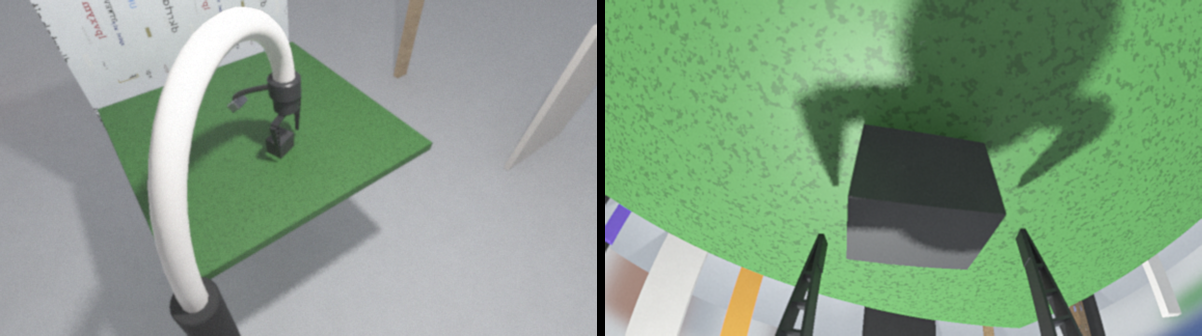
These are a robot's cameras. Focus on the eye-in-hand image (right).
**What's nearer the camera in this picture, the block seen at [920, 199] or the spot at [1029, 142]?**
The block seen at [920, 199].

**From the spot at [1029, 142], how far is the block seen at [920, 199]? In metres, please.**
It's about 0.073 metres.

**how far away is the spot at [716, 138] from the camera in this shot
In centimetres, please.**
13.4 centimetres, roughly.

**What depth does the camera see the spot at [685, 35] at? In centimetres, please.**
9.3 centimetres or so.

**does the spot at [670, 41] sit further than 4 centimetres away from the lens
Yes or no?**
Yes.

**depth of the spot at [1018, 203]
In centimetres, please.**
16.6 centimetres or so.

